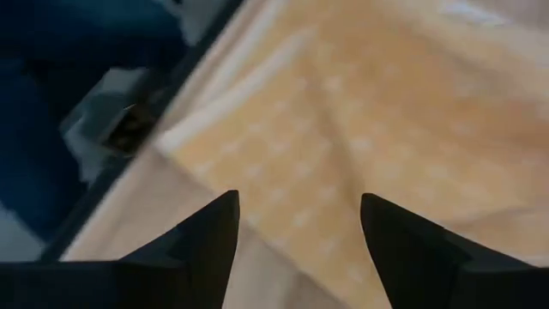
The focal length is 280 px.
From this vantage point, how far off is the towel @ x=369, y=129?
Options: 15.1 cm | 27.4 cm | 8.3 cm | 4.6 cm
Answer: 27.4 cm
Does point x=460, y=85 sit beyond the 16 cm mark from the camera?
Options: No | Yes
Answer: Yes
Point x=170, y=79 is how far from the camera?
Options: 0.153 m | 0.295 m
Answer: 0.295 m
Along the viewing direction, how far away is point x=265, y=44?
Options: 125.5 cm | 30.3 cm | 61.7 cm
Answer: 30.3 cm
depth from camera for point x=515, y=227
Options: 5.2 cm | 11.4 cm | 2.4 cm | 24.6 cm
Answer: 24.6 cm
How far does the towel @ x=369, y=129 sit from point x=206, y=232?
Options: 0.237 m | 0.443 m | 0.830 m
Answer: 0.237 m
